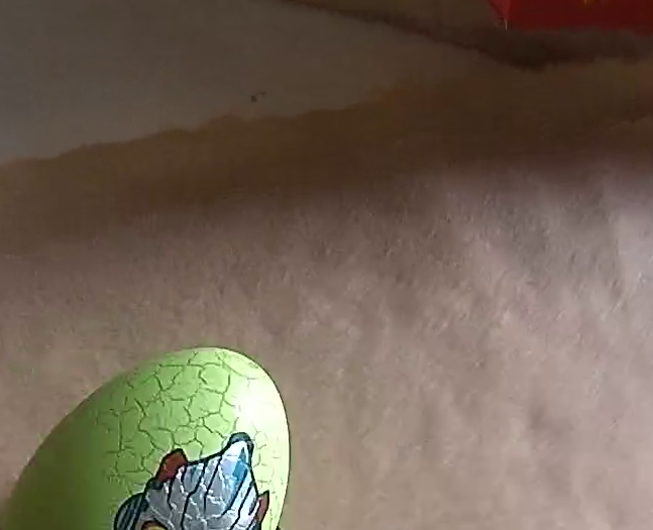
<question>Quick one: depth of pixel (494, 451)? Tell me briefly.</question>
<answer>0.181 m.</answer>
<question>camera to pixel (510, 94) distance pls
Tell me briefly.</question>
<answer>Maybe 0.235 m.</answer>
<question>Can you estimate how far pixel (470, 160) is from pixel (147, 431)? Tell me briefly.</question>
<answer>I get 0.145 m.</answer>
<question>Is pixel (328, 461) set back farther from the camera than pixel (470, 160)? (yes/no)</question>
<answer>no</answer>
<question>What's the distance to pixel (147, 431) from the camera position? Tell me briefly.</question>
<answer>It's about 0.107 m away.</answer>
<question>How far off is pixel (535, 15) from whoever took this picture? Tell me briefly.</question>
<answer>Roughly 0.217 m.</answer>
